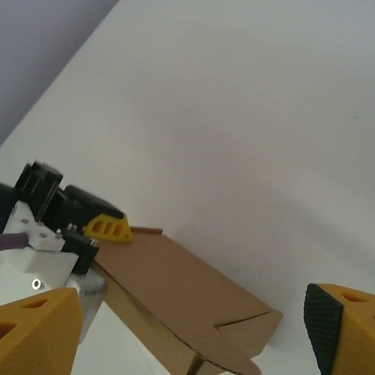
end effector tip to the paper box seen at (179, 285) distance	12.3 cm
